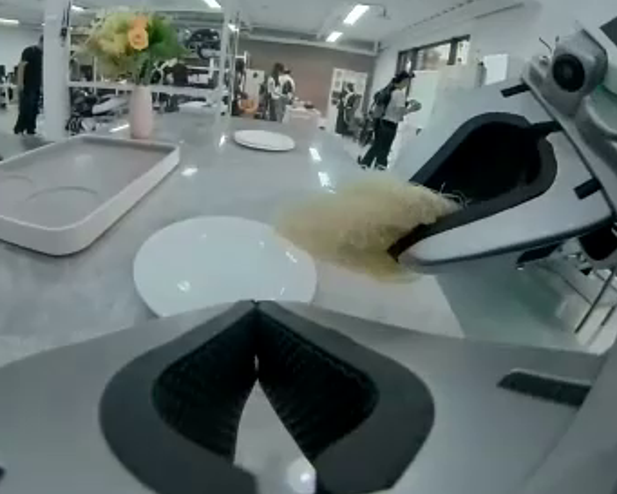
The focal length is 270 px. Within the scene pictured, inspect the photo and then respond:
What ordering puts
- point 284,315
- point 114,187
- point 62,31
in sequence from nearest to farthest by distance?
1. point 284,315
2. point 114,187
3. point 62,31

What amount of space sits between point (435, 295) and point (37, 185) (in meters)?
0.473

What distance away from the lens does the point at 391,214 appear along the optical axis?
11.8 cm

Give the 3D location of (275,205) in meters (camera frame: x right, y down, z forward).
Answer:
(-0.043, -0.055, 0.366)

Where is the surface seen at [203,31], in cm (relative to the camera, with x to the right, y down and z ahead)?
(-98.8, -211.3, 201.1)

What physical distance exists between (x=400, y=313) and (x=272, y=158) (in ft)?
1.389

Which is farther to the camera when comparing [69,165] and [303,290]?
[69,165]

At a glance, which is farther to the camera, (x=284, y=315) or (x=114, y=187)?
(x=114, y=187)

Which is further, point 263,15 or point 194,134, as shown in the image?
point 263,15

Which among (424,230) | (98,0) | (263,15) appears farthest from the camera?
(263,15)

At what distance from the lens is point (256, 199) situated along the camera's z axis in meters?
0.369

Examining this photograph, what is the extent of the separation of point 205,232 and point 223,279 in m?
0.069

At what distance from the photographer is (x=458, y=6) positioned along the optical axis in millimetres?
2846

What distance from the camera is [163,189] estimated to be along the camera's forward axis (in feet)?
1.105

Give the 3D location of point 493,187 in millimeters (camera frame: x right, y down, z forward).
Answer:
(111, -29, 151)

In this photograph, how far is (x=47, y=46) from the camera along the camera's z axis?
62.68 inches

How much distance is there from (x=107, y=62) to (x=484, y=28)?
4.541 m

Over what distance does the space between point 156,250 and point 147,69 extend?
495 mm

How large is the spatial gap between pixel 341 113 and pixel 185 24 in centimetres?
325.5

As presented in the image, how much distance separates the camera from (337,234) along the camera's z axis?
12.4 centimetres

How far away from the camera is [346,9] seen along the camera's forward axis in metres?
3.318

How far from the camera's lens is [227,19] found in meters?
1.938

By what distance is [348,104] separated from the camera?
4.580 meters
